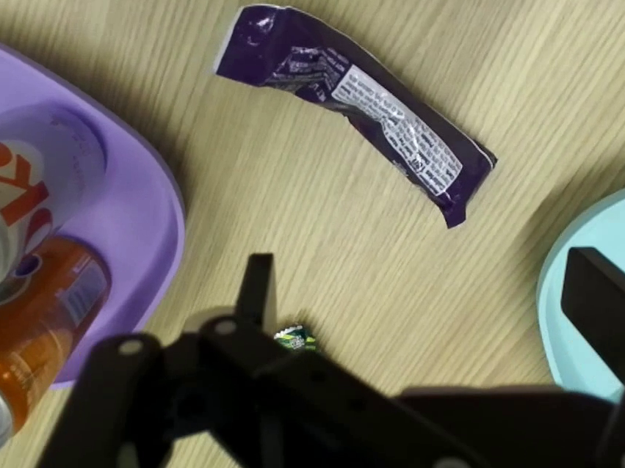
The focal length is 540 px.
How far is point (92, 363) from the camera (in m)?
0.101
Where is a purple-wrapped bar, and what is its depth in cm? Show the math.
Pixel: (359, 100)
Edges: (233, 23), (480, 186)
Span in pixels = √((480 - 233)² + (186 - 23)²) = 296 px
True span ≈ 13.7 cm
Distance from the camera = focal length × true span / span in pixels = 540 × 13.7 / 296 = 25.0 cm
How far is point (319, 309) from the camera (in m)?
0.319
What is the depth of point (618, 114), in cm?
26.5
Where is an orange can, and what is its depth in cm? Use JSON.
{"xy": [14, 335], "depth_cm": 23.2}
